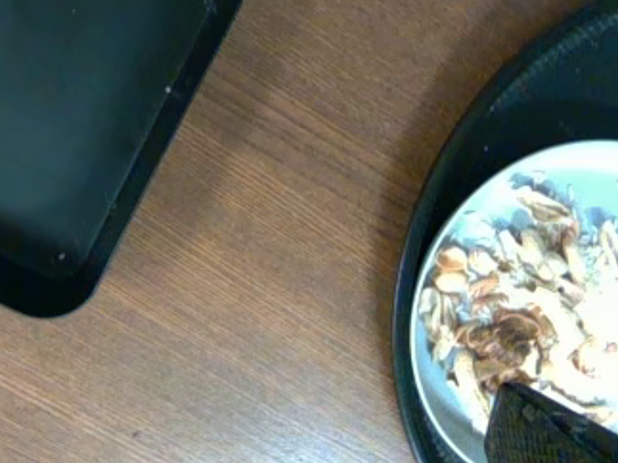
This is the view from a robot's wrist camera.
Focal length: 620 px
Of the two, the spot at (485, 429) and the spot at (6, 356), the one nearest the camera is the spot at (6, 356).
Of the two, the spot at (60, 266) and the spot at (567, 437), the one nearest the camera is the spot at (567, 437).
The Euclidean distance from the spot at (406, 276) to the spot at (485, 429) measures 9.6cm.
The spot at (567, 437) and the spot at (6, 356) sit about 28.8cm from each other.
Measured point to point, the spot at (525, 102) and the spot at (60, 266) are 25.5cm apart.
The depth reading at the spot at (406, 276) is 33.0cm.
